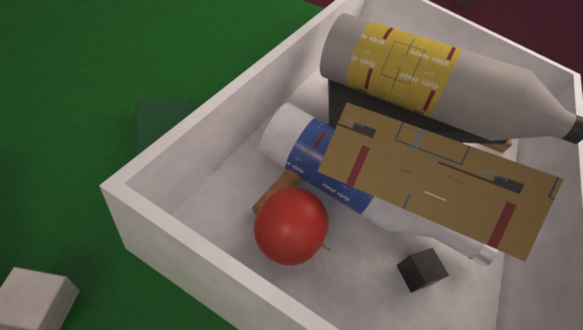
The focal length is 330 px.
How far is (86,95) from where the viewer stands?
451 millimetres

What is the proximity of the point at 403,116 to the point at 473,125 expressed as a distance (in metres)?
0.09

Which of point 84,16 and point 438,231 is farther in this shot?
point 84,16

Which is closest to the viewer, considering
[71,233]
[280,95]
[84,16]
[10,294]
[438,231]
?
[10,294]

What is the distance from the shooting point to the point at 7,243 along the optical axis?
32.3 centimetres

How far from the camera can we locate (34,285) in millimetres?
271

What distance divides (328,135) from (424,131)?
0.12m

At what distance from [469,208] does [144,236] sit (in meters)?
0.28

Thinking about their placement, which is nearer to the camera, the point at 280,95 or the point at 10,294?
the point at 10,294

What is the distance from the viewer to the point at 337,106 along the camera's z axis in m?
0.47

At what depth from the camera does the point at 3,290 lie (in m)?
0.26

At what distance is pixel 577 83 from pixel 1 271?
79.7 cm

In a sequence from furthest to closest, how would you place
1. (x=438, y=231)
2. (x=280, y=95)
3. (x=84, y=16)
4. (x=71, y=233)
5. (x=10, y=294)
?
(x=84, y=16) > (x=280, y=95) > (x=438, y=231) > (x=71, y=233) > (x=10, y=294)

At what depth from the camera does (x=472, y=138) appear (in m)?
0.46

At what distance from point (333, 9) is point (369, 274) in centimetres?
37.9

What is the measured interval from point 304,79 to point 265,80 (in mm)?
174

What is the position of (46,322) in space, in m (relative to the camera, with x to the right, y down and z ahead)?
(-0.195, 0.126, 0.266)

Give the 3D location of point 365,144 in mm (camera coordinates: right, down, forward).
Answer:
(70, -20, 314)

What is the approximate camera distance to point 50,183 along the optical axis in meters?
0.37

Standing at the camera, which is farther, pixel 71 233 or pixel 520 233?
pixel 71 233

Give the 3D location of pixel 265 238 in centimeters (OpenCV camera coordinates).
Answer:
(-2.5, 7.1, 31.8)

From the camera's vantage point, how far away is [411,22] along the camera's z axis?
627mm

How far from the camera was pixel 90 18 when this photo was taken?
1.798 feet
